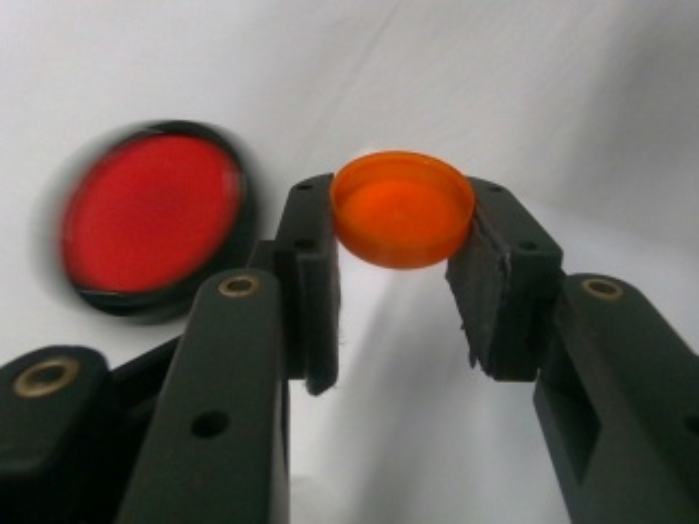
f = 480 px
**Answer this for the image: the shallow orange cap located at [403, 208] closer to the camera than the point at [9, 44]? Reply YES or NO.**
YES

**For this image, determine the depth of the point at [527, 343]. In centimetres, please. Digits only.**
8.2

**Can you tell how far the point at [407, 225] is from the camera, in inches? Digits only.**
3.2

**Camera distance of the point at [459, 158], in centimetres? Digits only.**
15.0

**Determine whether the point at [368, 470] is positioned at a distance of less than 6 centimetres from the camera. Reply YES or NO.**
NO

